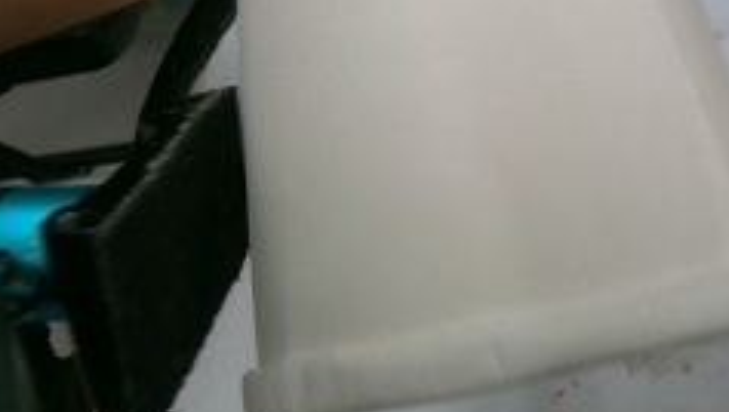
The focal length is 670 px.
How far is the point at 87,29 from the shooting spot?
0.336 m

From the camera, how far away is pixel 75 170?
1.462 meters

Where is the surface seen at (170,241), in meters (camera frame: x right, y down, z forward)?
(-0.023, 0.004, 0.086)

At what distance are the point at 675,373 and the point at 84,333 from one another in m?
0.178

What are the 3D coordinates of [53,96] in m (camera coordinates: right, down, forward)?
(-0.768, -0.277, 1.762)

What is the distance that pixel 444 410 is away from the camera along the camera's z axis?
0.680 ft

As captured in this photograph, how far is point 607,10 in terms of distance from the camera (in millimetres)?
76

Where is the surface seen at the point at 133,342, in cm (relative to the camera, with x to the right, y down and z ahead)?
(-2.5, 1.5, 7.9)

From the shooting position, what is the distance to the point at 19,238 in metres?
0.089

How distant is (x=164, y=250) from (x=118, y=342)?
0.040ft

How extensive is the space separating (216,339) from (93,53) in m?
0.171

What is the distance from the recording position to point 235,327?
25.5 centimetres

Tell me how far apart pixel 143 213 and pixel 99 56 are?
0.954 feet

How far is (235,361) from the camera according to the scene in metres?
0.243

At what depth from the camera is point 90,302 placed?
0.250 feet

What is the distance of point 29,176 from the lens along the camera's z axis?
1.423 m
